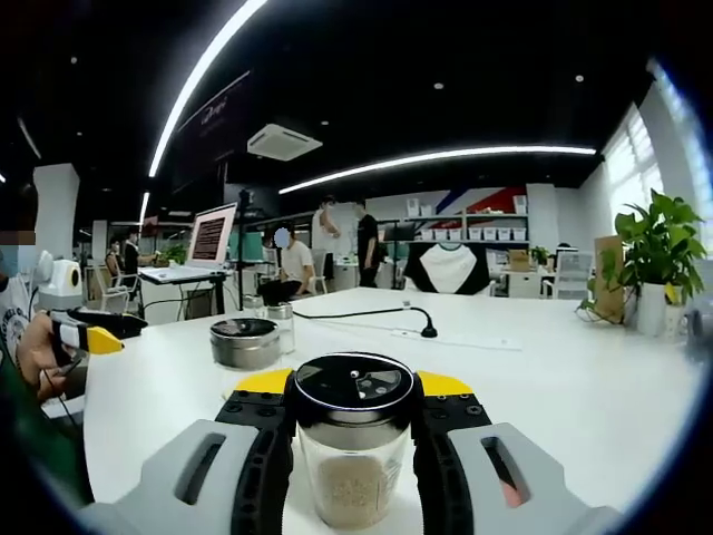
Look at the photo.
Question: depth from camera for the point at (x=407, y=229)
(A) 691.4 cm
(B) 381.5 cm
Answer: B

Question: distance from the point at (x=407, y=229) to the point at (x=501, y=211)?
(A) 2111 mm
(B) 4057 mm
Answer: A

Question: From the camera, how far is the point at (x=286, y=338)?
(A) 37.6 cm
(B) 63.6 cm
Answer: A

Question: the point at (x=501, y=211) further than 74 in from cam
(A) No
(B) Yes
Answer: B

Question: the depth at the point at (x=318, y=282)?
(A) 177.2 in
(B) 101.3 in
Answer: B

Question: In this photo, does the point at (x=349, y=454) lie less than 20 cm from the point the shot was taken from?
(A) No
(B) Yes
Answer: B

